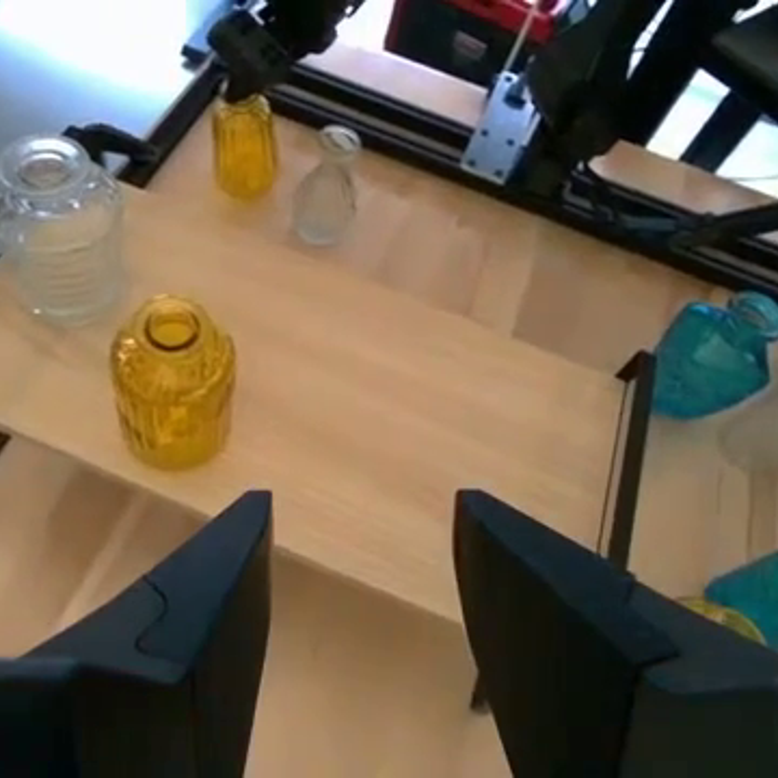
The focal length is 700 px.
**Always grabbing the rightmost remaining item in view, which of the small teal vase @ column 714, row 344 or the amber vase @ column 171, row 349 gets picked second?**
the amber vase

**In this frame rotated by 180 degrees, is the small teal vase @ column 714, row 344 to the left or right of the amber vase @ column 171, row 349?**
left

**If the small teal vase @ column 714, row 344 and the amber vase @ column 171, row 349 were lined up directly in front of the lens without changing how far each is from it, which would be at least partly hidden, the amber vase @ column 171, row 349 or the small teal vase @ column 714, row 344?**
the small teal vase

